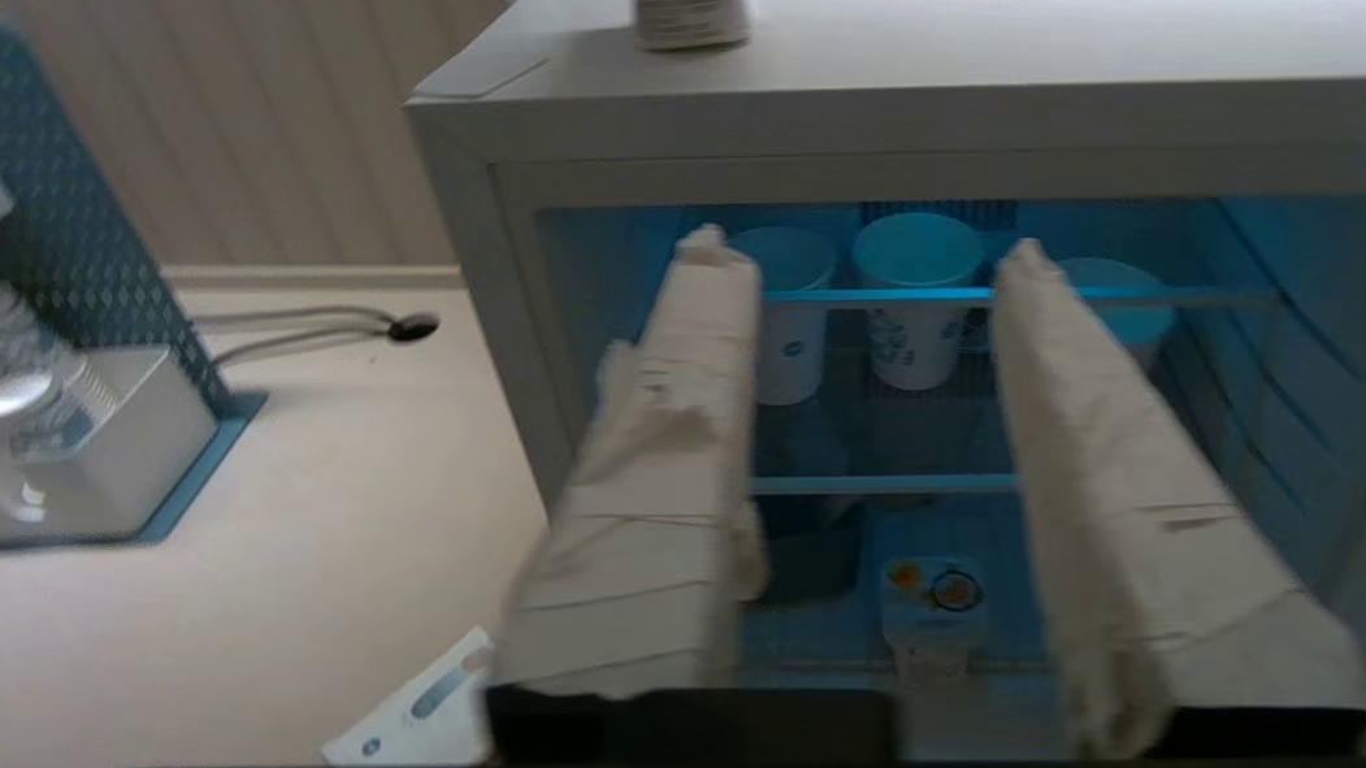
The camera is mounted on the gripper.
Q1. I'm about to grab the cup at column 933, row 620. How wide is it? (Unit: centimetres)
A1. Approx. 6.3 cm.

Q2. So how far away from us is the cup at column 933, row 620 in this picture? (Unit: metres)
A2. Approx. 0.501 m.

